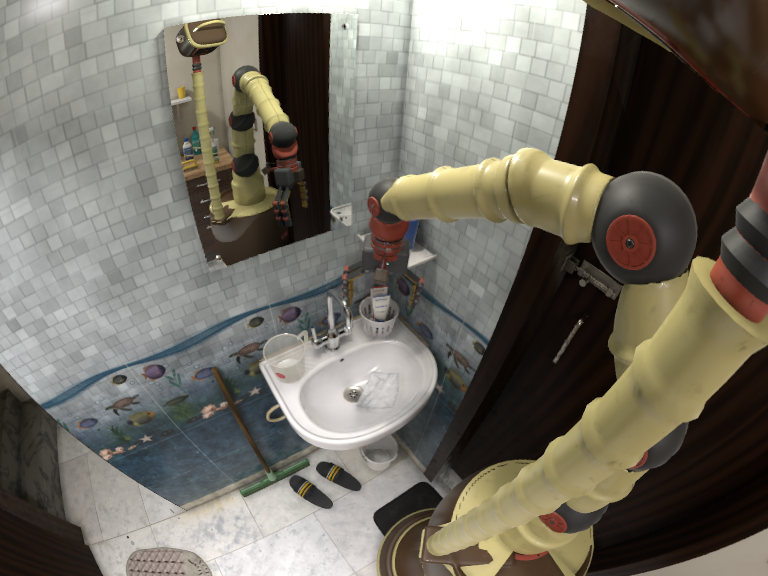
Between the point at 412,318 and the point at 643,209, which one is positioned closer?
the point at 643,209

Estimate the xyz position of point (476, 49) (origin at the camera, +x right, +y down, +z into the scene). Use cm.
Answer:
(18.7, -48.2, 53.9)

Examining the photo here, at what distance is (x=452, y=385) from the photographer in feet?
3.481

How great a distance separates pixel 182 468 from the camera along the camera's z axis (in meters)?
1.061

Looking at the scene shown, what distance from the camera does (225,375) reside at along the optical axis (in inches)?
37.17

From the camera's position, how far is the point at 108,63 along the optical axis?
34.0 cm

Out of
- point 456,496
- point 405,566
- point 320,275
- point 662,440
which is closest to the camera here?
point 662,440

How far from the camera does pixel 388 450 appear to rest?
1648 millimetres

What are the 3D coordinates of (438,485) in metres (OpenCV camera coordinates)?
(0.287, 1.040, 1.534)

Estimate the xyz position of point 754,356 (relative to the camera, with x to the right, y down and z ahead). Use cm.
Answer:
(70.8, 13.1, 34.3)

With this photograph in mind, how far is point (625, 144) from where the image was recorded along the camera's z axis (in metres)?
0.477

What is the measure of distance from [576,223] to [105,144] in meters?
0.733

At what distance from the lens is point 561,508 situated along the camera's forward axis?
37.4 centimetres

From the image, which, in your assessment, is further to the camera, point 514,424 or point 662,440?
point 514,424

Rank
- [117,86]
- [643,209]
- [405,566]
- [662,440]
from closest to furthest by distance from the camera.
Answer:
[643,209]
[662,440]
[117,86]
[405,566]

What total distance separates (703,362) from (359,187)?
2.780 feet

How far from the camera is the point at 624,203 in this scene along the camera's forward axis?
0.219 m

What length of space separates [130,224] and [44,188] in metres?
0.210

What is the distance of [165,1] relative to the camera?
0.333 metres

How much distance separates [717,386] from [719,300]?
0.138 feet

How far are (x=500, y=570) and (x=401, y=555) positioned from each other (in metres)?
0.844

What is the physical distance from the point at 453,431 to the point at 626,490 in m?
0.901

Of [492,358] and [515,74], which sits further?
[492,358]
